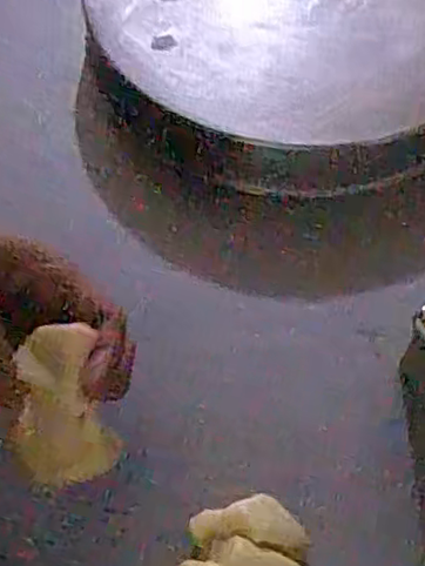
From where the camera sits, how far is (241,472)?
1.401 feet

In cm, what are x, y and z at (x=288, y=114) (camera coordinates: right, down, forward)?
(5.0, -10.9, 50.4)

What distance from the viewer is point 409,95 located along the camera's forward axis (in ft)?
1.658

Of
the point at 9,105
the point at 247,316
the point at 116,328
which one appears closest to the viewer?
the point at 116,328

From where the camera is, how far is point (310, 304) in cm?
48.1

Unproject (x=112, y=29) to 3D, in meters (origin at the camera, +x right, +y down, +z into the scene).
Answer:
(-0.067, -0.172, 0.542)

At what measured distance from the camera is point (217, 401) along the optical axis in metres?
0.449

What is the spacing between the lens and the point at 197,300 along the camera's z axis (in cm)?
48.9

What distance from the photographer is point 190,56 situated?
20.85 inches

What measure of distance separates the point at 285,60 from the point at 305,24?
38 millimetres

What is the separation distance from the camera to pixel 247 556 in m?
0.380

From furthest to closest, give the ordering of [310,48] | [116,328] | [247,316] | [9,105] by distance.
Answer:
[9,105] → [310,48] → [247,316] → [116,328]

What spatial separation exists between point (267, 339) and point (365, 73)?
7.72 inches

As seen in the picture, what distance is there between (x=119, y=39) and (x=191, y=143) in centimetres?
9.2

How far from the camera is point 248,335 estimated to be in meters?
0.471

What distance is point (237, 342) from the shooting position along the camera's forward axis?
1.536 ft

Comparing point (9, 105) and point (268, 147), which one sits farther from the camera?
point (9, 105)

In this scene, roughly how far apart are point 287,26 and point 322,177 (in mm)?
119

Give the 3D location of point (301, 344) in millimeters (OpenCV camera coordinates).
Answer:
(55, 38, 465)

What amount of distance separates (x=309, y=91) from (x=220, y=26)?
3.31 inches

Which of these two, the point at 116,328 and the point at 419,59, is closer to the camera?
the point at 116,328

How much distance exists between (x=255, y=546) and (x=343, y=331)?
0.479ft

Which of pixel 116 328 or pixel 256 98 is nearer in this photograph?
pixel 116 328
